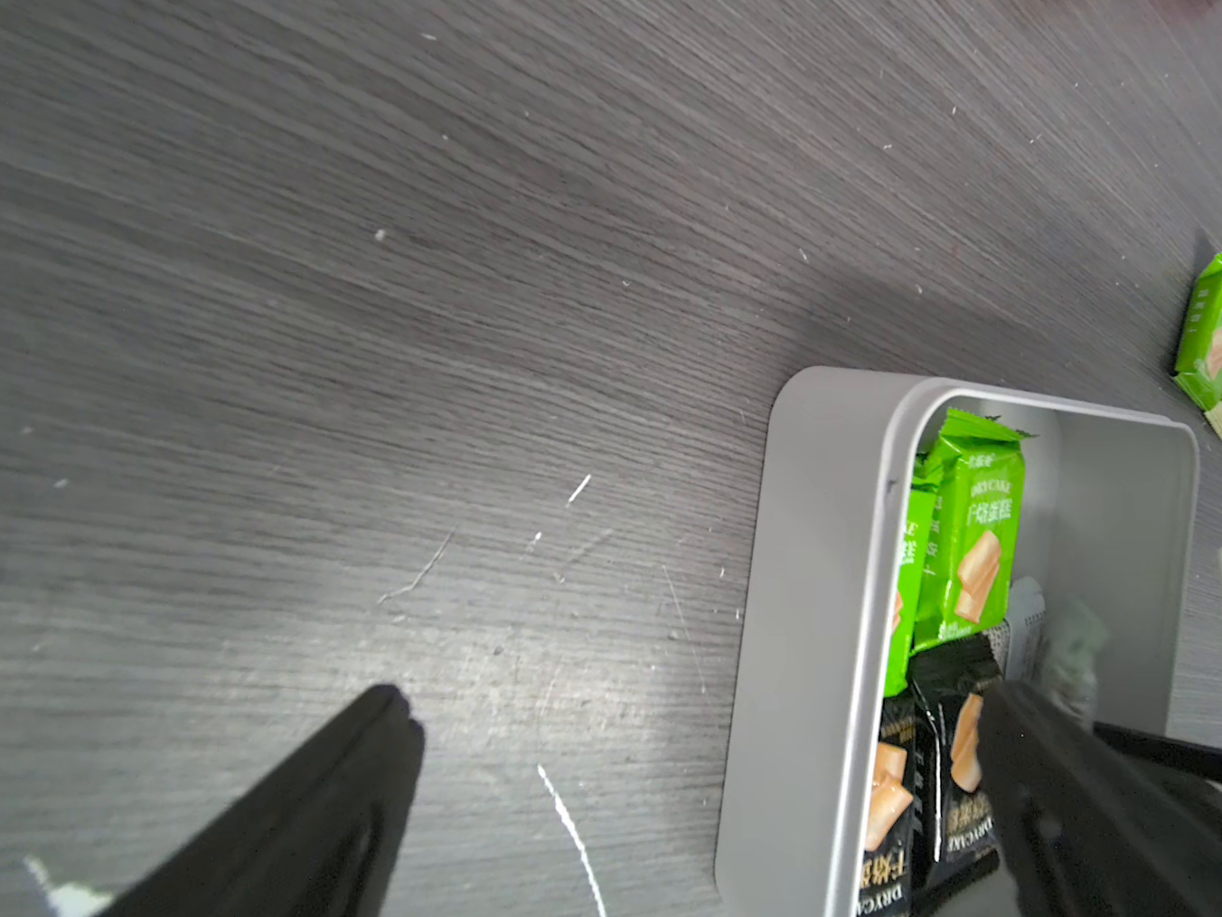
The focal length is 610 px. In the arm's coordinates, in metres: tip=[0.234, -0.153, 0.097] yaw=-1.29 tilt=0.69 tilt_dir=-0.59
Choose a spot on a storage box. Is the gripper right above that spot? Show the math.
Storage box: at (788, 806)
Where the gripper would land: (516, 566)
Error right in the picture ≈ 0.073 m
Error up in the picture ≈ -0.073 m
Picture right, in the arm's axes = (cos(yaw), sin(yaw)) = (cos(-1.29), sin(-1.29)) = (0.277, -0.961)
Picture up, in the arm's axes = (-sin(yaw), cos(yaw)) = (0.961, 0.277)
Move = error right × picture right + error up × picture up = 0.073 × (0.277, -0.961) + (-0.073) × (0.961, 0.277) = (-0.050, -0.090) m
Goal = tip + move = (0.234, -0.153) + (-0.050, -0.090) = (0.184, -0.243) m
Distance to move = √((-0.050)² + (-0.090)²) = 0.103 m
Lined up (within 0.02 m)? 0.103 ≥ 0.02, so no
